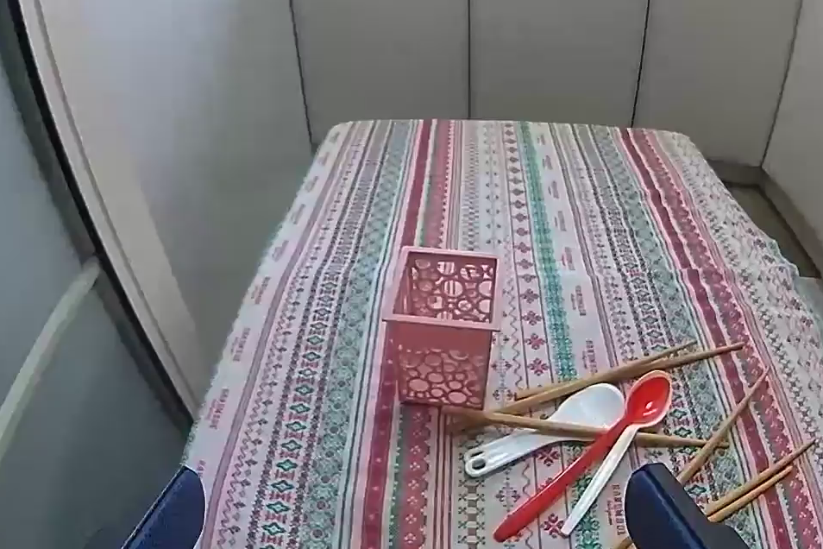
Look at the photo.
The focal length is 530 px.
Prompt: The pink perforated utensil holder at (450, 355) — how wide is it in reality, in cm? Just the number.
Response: 7.2

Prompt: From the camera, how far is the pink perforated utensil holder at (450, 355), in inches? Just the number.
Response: 14.6

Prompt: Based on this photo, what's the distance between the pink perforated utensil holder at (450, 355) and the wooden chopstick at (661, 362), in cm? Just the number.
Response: 20.4

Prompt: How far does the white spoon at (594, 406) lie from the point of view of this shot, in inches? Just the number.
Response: 16.0

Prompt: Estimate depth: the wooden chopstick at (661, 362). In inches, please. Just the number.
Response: 17.2

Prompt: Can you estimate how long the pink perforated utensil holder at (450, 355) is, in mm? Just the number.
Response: 121

